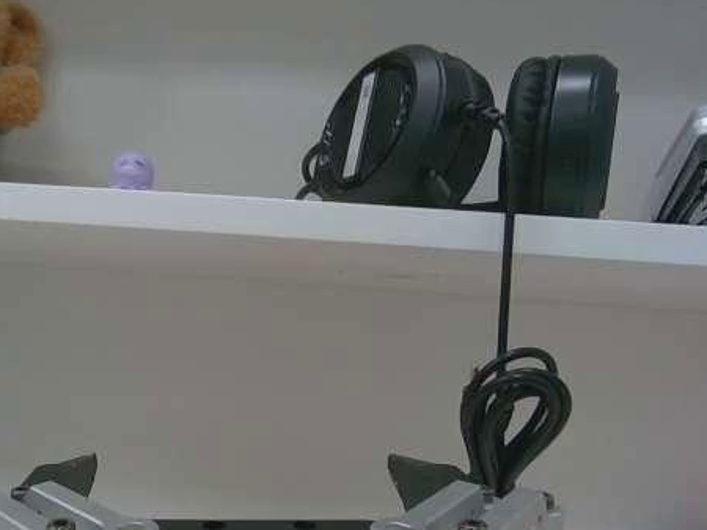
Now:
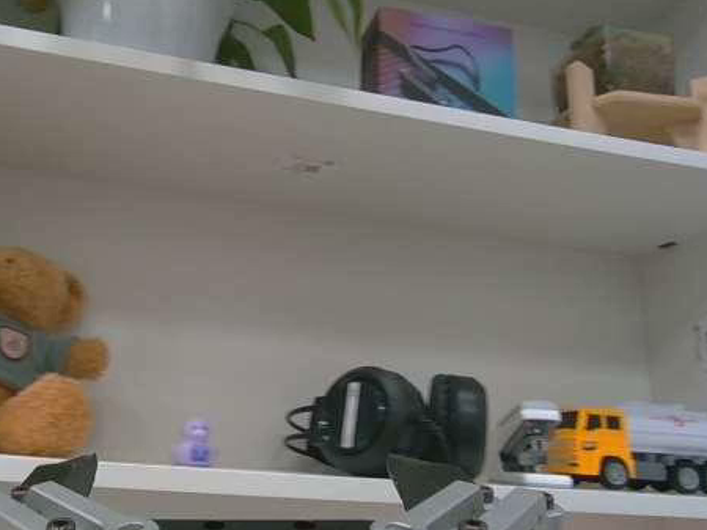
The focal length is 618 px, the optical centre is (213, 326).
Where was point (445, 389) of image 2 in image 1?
[534, 71]
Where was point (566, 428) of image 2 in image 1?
out of view
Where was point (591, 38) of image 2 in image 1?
out of view
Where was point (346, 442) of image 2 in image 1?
[349, 170]
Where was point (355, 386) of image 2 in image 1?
[371, 79]
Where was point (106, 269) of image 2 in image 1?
[74, 2]
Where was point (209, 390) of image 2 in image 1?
[213, 159]
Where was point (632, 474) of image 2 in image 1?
out of view
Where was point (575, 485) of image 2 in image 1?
out of view
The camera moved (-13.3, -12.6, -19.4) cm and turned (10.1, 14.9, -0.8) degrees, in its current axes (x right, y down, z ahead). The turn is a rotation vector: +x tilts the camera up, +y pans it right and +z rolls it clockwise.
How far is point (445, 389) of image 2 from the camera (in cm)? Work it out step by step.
Match in image 1: (534, 71)
Lens distortion: small
Corrected for the turn = (534, 71) rotated by (-10.1, -14.9, 0.8) degrees = (342, 211)
Disparity in y = 211 - 389 = -178 px
Pixels from centre = 211 - 326 = -115 px
Depth = (focal length * move down - pixels from centre * move ahead) / disparity = (618 * (-12.6) - (-115) * (-19.4)) / (-178) = (-7786.8 - 2231) / (-178) = -10017.8 / (-178) = 56.3 cm
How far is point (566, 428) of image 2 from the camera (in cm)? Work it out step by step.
Match in image 1: out of view, so can't triangulate
Estimated depth ≈ 66.6 cm
